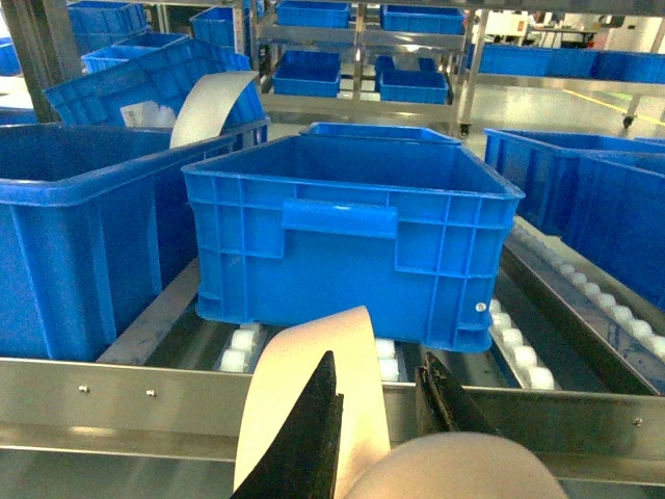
### The surface at (187, 62) or the tray seen at (348, 272), farther from camera?
the surface at (187, 62)

